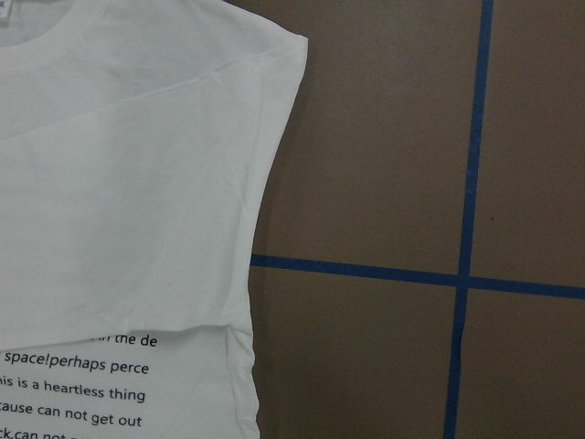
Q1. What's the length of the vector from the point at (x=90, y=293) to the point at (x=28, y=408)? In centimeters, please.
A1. Just about 11cm.

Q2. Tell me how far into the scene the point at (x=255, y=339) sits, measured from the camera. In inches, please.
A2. It's about 14in away.

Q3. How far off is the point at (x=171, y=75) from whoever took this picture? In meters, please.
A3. Estimated at 0.37m.

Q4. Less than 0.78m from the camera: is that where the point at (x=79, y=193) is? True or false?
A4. true

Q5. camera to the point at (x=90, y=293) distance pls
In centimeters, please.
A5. Depth: 35cm.

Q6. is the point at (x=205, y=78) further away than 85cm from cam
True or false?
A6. false

